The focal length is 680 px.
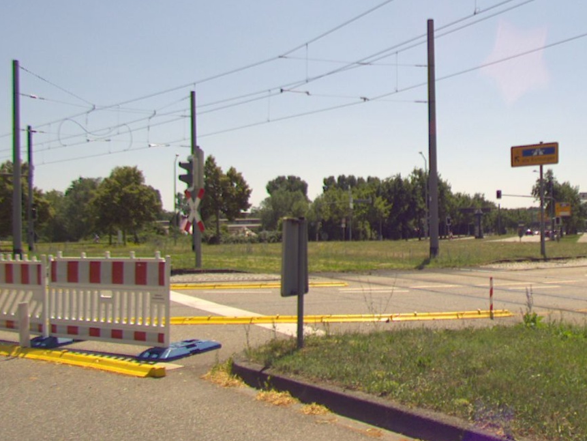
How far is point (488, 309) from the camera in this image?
10859 millimetres

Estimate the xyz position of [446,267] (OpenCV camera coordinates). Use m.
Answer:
(4.59, 1.36, 19.99)

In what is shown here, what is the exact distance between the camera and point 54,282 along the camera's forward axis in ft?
29.2

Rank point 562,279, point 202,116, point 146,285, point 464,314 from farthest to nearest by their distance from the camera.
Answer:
1. point 202,116
2. point 562,279
3. point 464,314
4. point 146,285

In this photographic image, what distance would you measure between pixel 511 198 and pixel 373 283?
65032mm

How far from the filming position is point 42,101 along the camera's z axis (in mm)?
33084

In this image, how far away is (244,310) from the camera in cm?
1141

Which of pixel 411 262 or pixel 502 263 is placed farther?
pixel 411 262

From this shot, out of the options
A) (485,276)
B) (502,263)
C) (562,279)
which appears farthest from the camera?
(502,263)

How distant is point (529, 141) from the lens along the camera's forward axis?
2355 cm

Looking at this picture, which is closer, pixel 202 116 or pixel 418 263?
pixel 418 263

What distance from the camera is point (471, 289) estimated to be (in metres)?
13.9

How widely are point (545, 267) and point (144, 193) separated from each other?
62161 mm

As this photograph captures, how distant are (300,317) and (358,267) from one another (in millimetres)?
10810

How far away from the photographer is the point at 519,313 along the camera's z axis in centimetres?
1011

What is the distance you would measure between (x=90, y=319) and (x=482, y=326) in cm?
561

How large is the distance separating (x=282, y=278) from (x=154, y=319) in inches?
289

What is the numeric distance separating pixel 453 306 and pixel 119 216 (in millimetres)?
69363

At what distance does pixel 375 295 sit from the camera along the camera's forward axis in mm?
13008

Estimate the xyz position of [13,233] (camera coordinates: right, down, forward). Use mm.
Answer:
(-29454, 1358, 80744)

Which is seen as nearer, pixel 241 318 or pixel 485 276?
pixel 241 318

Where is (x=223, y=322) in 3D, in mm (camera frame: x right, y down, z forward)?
(-929, 1377, 9821)

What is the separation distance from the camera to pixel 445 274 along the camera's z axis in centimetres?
1808
